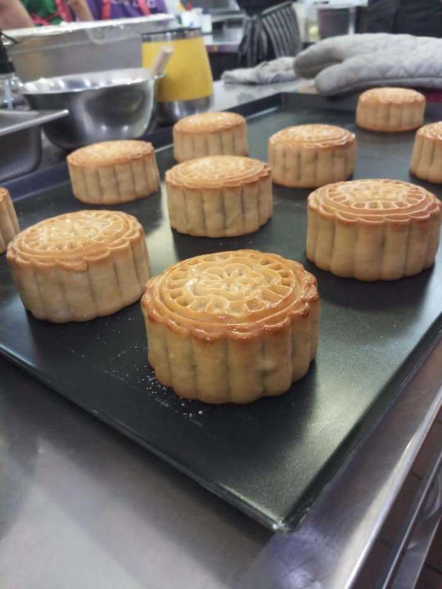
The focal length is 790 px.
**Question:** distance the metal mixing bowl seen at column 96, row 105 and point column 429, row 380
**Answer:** 63.5cm

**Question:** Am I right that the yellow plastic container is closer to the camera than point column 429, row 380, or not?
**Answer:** no

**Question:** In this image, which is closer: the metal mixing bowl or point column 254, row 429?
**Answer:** point column 254, row 429

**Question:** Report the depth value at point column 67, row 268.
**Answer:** 83.0cm

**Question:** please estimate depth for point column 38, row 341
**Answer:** 81.9cm

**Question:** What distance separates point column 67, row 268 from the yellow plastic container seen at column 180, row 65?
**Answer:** 59.0cm

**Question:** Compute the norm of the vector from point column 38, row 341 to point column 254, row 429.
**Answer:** 25.1cm

